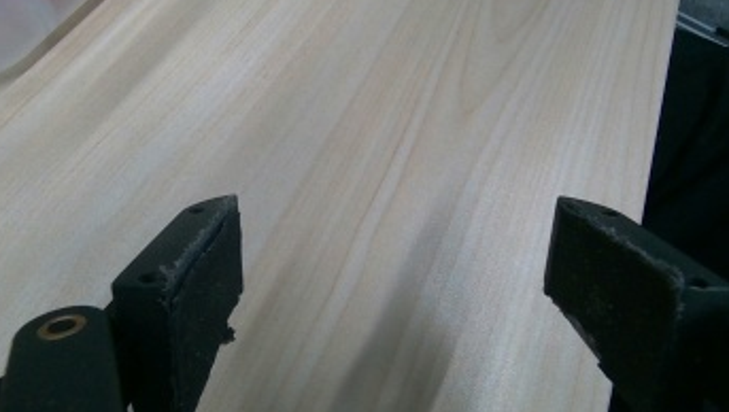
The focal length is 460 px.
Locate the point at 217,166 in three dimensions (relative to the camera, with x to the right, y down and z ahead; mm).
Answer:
(-44, -12, 136)

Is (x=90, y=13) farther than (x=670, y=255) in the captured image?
Yes

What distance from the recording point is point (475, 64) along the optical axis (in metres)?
0.171

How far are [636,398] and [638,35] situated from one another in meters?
0.173

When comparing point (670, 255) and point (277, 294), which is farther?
point (277, 294)

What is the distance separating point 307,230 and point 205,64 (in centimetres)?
6.6

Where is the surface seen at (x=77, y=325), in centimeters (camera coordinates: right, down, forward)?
(-3.9, 1.6, 6.2)

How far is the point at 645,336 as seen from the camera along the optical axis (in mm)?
73

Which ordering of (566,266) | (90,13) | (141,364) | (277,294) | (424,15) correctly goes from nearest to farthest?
(141,364), (566,266), (277,294), (90,13), (424,15)

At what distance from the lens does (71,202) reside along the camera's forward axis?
12.4 centimetres

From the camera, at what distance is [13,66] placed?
0.135 metres

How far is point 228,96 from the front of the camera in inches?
5.73

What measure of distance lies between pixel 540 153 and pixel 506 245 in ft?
0.126

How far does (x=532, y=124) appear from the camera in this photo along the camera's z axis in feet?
0.540

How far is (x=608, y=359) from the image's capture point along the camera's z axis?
3.23 inches

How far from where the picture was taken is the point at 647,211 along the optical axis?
0.257m

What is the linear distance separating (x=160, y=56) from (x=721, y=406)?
0.529 feet

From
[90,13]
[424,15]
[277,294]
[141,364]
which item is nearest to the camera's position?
[141,364]

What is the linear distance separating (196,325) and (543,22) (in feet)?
0.583

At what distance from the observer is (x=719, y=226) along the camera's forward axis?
0.248 meters

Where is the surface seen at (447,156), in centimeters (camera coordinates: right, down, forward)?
(2.7, -1.7, 15.3)

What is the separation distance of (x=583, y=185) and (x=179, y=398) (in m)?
0.141

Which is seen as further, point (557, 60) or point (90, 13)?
point (557, 60)
